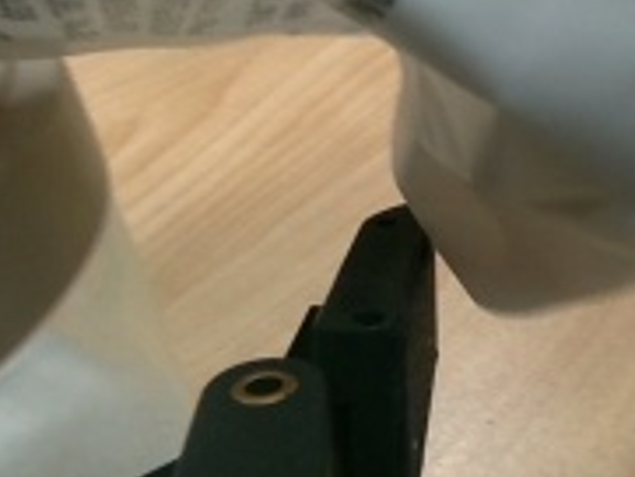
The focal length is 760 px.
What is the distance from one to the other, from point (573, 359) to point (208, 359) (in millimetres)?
81

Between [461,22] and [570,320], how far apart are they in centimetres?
12.4

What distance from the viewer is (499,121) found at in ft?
0.232

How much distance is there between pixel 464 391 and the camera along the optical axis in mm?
161

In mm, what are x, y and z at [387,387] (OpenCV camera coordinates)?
(7, 15, 75)

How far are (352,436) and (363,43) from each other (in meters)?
0.241

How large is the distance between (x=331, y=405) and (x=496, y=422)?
0.292ft

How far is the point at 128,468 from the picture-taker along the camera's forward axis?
6.12 inches

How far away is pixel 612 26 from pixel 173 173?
7.56 inches

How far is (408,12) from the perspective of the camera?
6.4cm

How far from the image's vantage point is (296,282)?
0.195 metres

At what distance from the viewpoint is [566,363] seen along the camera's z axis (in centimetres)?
16.2

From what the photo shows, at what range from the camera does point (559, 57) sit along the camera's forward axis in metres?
0.063

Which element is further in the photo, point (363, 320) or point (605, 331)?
point (605, 331)

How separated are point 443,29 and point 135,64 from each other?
0.837 feet

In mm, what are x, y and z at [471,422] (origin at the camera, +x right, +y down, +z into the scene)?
(32, 38, 154)

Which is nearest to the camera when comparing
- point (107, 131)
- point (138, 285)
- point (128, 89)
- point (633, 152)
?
point (633, 152)

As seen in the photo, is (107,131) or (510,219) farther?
(107,131)

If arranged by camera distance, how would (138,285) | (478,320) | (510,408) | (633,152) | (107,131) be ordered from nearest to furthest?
(633,152) < (510,408) < (478,320) < (138,285) < (107,131)

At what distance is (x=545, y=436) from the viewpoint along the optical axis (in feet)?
0.486

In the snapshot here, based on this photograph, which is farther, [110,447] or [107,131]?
[107,131]

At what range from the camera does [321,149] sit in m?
0.242

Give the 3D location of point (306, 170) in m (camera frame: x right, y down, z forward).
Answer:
(-0.002, -0.020, 0.234)
